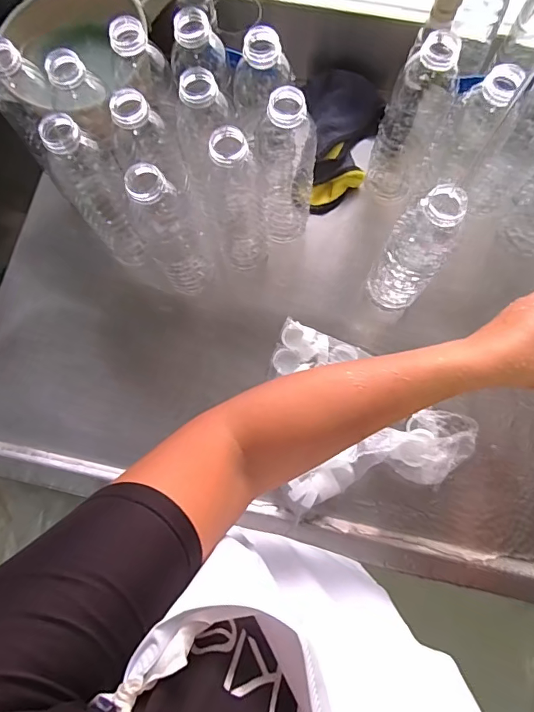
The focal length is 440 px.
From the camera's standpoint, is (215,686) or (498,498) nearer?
(215,686)

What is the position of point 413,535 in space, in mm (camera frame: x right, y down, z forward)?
(160, 197, 488)

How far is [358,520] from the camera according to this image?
494mm

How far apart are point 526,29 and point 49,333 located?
624mm

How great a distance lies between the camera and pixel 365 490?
1.648 feet

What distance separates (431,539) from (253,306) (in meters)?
0.34

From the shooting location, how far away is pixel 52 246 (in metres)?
0.55

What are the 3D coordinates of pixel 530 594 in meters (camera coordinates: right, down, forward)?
(0.279, 0.252, 0.471)

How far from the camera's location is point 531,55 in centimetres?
48.2

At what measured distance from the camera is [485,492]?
1.640 feet

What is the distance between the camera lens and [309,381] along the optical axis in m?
0.34

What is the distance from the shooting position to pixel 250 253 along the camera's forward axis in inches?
21.73

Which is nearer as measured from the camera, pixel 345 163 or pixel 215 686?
pixel 215 686

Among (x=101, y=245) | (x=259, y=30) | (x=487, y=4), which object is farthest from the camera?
(x=101, y=245)

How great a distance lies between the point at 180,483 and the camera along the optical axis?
0.26 metres

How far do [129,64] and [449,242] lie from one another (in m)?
0.34

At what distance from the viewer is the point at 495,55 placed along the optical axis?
495 millimetres

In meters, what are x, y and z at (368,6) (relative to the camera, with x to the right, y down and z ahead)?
(0.121, -0.418, 0.531)

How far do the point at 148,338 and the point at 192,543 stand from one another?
1.121 ft

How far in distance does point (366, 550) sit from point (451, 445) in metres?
0.15

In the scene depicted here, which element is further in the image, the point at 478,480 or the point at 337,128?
the point at 337,128

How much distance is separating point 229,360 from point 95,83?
1.033 feet

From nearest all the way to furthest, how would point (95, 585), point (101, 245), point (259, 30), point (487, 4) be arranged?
point (95, 585) < point (259, 30) < point (487, 4) < point (101, 245)
